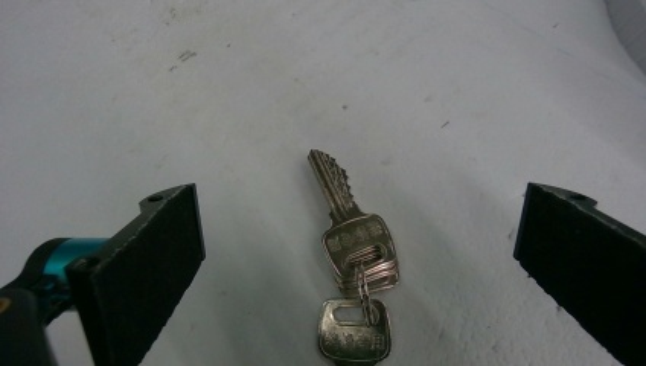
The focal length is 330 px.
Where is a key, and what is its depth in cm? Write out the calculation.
Location: (352, 342)
Opposite edges: (319, 332), (389, 332)
Span in the image = 389 - 319 = 70 px
Actual span ≈ 2.3 cm
Depth = focal length * actual span / span in the image = 330 * 2.3 / 70 = 10.8 cm
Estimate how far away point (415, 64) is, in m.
0.160
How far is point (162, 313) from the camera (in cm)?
7.1
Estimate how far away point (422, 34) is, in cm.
16.8
